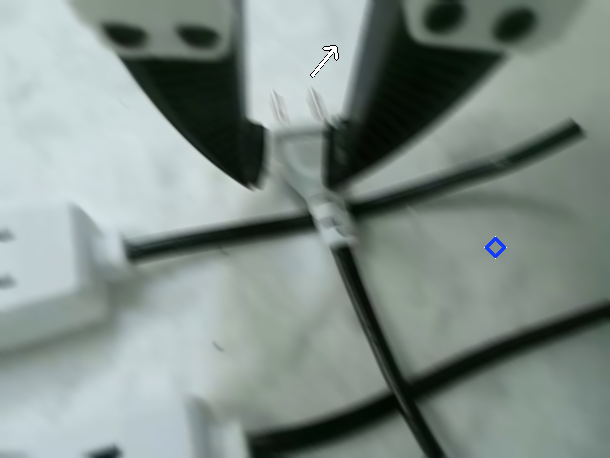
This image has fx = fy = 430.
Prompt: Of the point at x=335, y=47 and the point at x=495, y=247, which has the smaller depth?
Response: The point at x=495, y=247.

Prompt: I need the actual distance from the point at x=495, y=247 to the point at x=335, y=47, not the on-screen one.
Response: 0.091 m.

